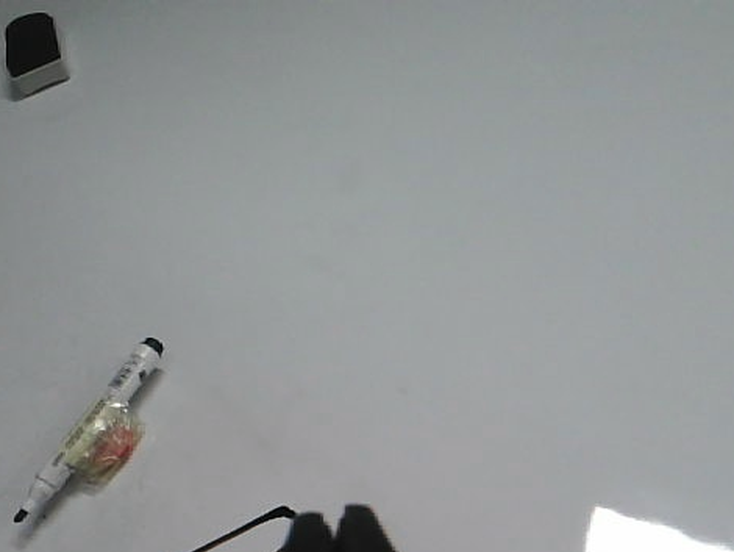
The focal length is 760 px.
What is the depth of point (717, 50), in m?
0.541
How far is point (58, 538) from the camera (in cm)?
43.2
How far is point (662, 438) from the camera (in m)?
0.378
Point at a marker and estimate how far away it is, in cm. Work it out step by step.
Location: (49, 480)
Endpoints: (17, 521), (158, 342)
Span in the image = sqrt((158 - 17)^2 + (521 - 342)^2) = 228 px
True span: about 13.0 cm
Depth = focal length * true span / span in the image = 760 * 13.0 / 228 = 43.3 cm
